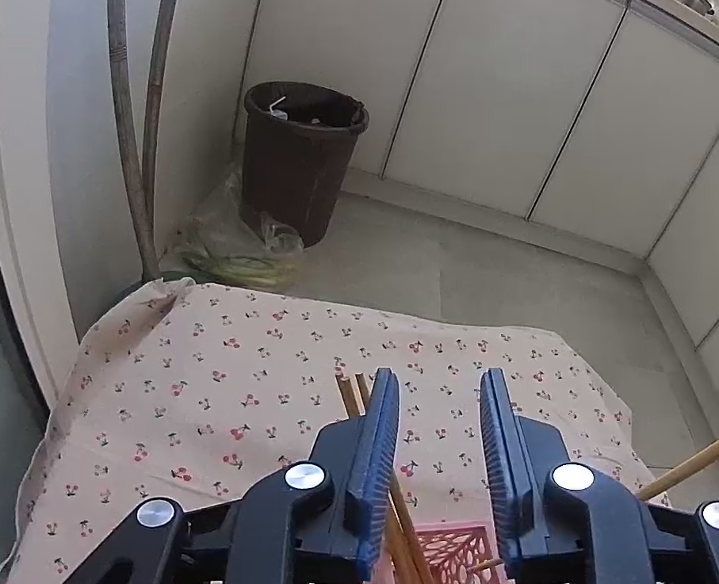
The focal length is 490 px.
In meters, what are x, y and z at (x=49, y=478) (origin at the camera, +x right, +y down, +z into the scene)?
(-0.265, 0.155, 0.327)

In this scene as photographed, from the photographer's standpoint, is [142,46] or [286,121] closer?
[142,46]

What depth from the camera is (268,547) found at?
6.6 centimetres

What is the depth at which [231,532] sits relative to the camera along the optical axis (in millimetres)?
73

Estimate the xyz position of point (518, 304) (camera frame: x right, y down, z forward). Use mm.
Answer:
(369, 32, 1104)

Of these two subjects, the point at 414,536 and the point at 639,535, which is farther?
the point at 414,536

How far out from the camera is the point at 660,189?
3.662 feet

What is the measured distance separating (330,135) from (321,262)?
29.1 cm

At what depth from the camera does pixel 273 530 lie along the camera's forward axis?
0.070m

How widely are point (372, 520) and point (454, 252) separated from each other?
1.158 m

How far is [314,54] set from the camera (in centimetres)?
103.4

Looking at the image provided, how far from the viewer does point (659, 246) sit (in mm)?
1213

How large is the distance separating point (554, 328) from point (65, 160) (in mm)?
1016

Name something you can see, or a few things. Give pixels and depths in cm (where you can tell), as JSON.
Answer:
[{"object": "brown bin", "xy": [300, 159], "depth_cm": 90.4}, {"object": "cherry-print cloth", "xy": [220, 381], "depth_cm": 45.2}, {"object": "pink openwork holder", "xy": [442, 579]}]

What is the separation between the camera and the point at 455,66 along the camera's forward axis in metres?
1.008

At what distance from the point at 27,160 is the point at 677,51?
4.097ft

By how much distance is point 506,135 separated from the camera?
1102 millimetres

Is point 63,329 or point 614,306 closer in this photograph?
point 63,329
